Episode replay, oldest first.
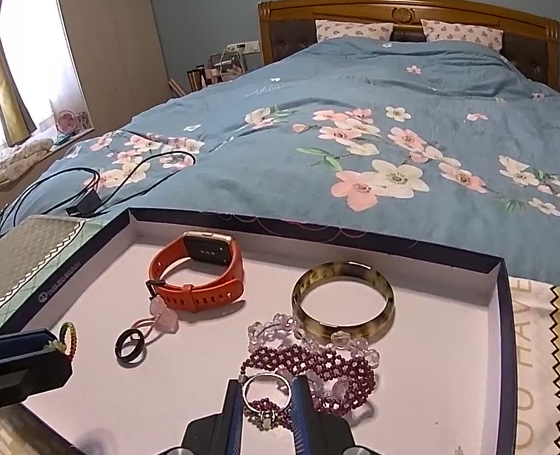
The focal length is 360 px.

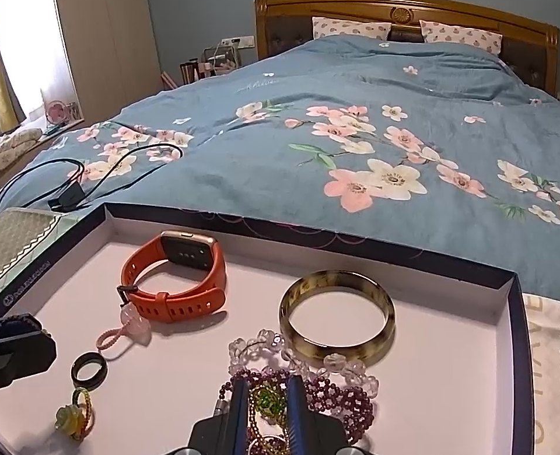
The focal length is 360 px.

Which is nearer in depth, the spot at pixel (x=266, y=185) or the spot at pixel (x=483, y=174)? Of the spot at pixel (x=266, y=185) and the spot at pixel (x=483, y=174), the camera is closer to the spot at pixel (x=266, y=185).
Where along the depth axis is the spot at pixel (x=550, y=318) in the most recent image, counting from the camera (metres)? The spot at pixel (x=550, y=318) in the most recent image appears at a camera distance of 0.166 metres.
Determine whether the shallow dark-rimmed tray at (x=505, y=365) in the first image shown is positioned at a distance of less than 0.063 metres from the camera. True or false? false
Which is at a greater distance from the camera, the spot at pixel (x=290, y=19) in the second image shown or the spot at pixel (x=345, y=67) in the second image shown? Comparing the spot at pixel (x=345, y=67) in the second image shown and the spot at pixel (x=290, y=19) in the second image shown, the more distant object is the spot at pixel (x=290, y=19) in the second image shown.
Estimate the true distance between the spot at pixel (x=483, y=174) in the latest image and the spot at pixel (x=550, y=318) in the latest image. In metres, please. The direct distance between the spot at pixel (x=483, y=174) in the latest image and the spot at pixel (x=550, y=318) in the latest image works out to 0.474 metres.
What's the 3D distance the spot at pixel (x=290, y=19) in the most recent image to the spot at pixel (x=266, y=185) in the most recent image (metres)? Measured in 3D, the distance from the spot at pixel (x=290, y=19) in the most recent image to the spot at pixel (x=266, y=185) in the most recent image is 1.943 metres.
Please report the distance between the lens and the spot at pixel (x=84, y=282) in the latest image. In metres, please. From the lens, the spot at pixel (x=84, y=282) in the latest image is about 0.231 metres away.
